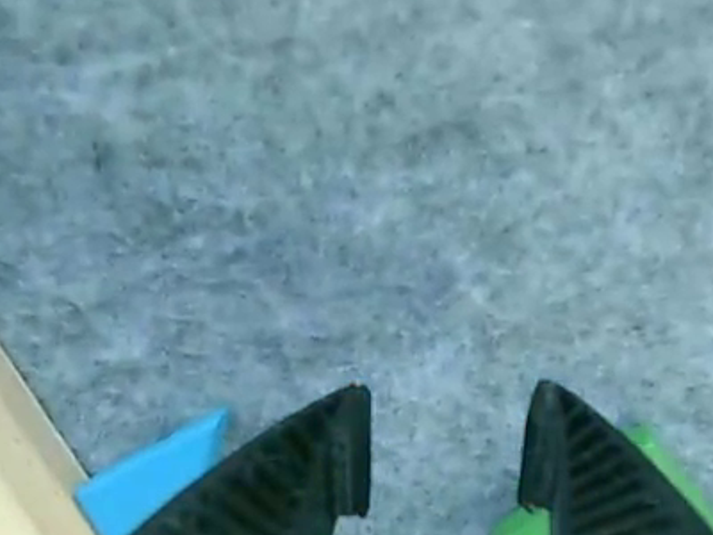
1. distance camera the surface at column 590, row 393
14.4 cm
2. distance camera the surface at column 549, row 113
13.7 cm
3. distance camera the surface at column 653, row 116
13.4 cm
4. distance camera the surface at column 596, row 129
13.6 cm
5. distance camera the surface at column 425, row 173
14.3 cm
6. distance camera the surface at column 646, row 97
13.3 cm
